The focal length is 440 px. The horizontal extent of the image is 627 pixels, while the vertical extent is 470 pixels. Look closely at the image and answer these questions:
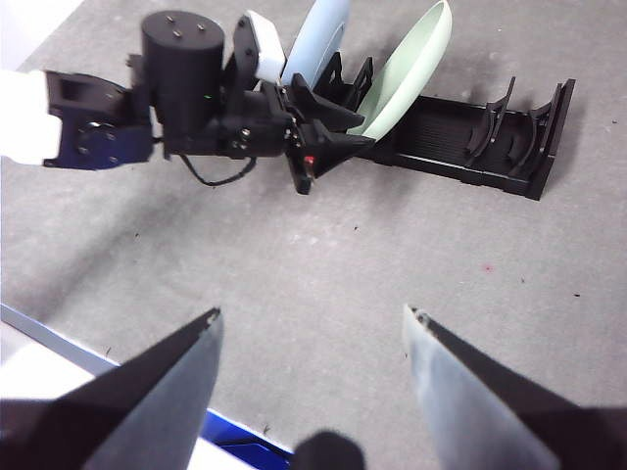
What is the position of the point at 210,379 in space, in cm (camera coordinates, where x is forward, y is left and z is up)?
(11.6, 2.9, -3.8)

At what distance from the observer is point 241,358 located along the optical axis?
0.490 m

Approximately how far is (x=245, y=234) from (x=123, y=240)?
17.1cm

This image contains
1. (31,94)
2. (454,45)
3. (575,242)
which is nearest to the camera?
(31,94)

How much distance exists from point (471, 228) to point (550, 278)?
97 millimetres

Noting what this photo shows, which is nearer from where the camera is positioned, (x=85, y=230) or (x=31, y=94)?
(x=31, y=94)

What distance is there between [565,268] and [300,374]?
304mm

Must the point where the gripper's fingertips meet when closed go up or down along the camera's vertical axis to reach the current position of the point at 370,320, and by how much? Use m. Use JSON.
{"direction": "down", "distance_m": 0.070}

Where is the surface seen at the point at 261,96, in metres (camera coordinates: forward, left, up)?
(0.389, 0.053, 0.121)

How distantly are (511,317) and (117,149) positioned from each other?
0.409 meters

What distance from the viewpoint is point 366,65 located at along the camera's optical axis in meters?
0.575

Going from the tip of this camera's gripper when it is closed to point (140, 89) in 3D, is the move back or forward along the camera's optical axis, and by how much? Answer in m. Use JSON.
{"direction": "forward", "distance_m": 0.216}

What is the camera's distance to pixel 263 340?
0.496 m

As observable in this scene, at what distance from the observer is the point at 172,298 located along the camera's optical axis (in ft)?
1.779

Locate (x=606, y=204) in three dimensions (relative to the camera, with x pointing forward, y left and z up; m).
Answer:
(0.500, -0.321, 0.033)

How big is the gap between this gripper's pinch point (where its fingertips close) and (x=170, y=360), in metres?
0.051

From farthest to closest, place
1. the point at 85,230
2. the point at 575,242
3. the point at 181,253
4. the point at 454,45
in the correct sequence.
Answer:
1. the point at 454,45
2. the point at 85,230
3. the point at 181,253
4. the point at 575,242

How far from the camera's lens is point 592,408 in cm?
6.1

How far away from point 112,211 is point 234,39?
0.368 metres

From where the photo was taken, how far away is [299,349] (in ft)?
1.586

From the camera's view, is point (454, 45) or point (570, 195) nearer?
point (570, 195)

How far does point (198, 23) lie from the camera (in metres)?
0.334

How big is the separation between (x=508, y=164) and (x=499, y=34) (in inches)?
9.80

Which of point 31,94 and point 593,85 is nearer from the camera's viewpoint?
point 31,94

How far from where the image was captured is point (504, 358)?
0.441 meters

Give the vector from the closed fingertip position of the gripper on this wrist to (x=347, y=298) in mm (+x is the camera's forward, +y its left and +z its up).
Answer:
(368, -30, -48)

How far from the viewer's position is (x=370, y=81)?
0.613 metres
